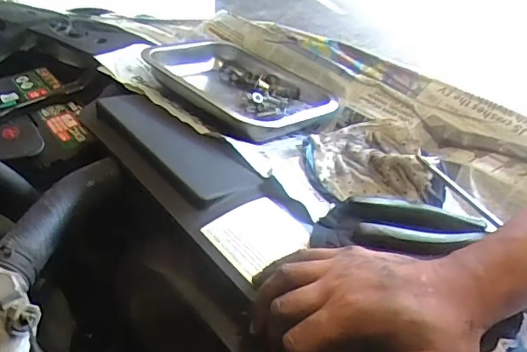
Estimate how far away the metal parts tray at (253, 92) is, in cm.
69.3
